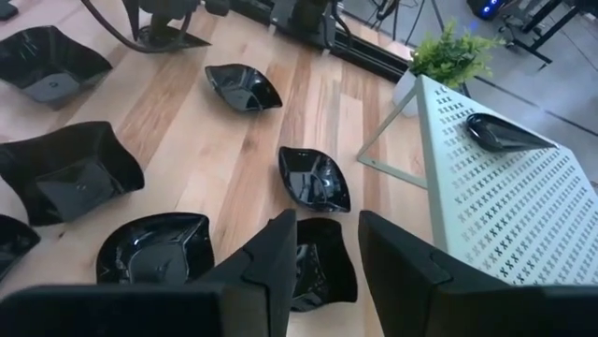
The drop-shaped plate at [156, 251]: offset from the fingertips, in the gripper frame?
133 millimeters left, 101 millimeters down, 122 millimeters forward
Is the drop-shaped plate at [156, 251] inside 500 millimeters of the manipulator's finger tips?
Yes
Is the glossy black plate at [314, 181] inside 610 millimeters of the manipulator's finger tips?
Yes
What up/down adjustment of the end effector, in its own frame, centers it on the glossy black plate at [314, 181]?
83 millimeters down
